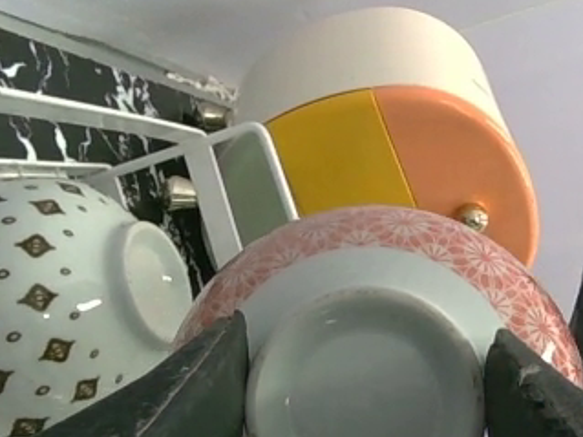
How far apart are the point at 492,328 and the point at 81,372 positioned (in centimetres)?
15.3

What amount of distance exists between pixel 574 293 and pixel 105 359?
0.606 m

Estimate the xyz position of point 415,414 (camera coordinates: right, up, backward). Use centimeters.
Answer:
(2.5, -3.9, -14.0)

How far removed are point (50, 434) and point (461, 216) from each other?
425 millimetres

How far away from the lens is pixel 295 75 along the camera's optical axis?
520 millimetres

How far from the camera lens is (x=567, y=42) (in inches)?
29.33

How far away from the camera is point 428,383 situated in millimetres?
142

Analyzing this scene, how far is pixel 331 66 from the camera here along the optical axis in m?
0.504

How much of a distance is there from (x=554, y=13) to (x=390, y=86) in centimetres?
38.9

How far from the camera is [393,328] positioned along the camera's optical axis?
14.6cm

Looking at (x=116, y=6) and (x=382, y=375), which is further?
(x=116, y=6)

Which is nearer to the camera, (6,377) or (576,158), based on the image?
(6,377)

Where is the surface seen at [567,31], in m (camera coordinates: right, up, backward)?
(0.295, 0.200, -0.745)

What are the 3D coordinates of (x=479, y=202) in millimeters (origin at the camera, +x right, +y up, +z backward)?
(131, 11, -490)

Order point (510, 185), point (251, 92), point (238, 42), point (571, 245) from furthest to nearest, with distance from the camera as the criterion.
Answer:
1. point (571, 245)
2. point (238, 42)
3. point (251, 92)
4. point (510, 185)

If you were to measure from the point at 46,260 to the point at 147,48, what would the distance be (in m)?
0.380

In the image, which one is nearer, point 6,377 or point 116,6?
point 6,377

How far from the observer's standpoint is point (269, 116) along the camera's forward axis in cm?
48.7

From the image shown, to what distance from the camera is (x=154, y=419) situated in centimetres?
9.5

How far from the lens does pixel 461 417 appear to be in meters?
0.138

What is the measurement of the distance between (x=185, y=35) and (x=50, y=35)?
0.147m

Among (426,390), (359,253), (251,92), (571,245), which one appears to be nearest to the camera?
(426,390)

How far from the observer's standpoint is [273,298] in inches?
6.25
